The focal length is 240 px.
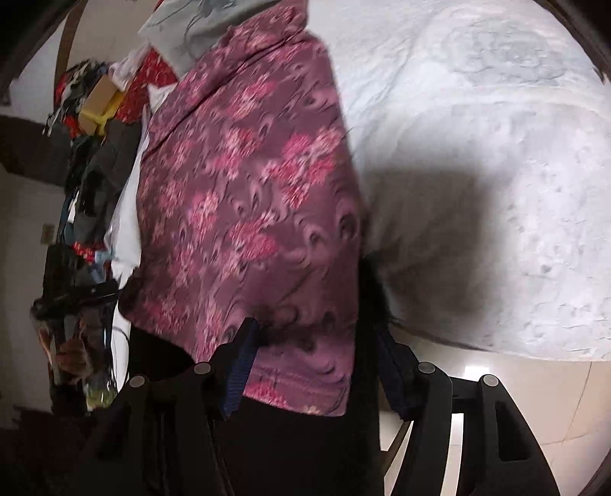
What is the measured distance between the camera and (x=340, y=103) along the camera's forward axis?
0.141 meters

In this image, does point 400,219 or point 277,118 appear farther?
point 277,118

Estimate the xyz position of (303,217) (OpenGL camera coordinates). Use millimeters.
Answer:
(-4, 27, -147)

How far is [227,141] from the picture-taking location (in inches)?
8.06

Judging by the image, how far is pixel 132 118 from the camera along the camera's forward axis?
2.300ft

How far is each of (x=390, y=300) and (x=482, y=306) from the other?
0.076 meters

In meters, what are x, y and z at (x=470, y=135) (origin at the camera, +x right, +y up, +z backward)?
(0.088, 0.068, -0.093)

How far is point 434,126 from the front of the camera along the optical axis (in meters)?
0.105

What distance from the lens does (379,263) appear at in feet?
0.542

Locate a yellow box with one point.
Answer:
[101, 104]

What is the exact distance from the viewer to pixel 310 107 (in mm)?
155

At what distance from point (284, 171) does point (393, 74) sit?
0.108m

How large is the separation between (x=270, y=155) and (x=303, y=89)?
67 millimetres

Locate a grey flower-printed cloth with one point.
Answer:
(199, 27)

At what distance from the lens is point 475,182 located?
97 millimetres

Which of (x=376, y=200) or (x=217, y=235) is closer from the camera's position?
(x=376, y=200)

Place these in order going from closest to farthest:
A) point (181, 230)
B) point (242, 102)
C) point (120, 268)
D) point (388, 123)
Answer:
point (388, 123)
point (242, 102)
point (181, 230)
point (120, 268)

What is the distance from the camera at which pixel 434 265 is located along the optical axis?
13.3 cm

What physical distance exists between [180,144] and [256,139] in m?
0.183

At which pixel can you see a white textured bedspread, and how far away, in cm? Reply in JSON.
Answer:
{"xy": [477, 160], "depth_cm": 9.4}
